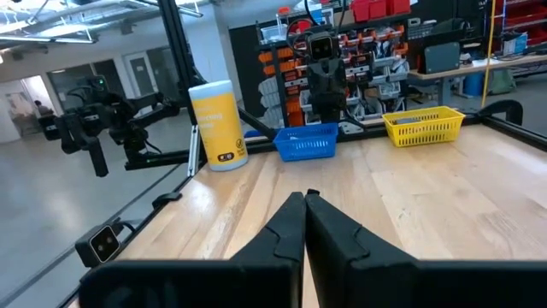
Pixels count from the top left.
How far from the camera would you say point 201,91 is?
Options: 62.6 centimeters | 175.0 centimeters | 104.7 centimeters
62.6 centimeters
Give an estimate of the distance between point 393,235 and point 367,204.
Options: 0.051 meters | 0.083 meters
0.083 meters
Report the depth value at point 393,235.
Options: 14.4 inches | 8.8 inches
14.4 inches
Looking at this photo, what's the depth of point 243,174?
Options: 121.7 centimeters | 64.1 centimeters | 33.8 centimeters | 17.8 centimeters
64.1 centimeters
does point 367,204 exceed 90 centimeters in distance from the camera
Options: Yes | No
No
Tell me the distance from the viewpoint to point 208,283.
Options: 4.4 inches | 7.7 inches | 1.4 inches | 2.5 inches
1.4 inches
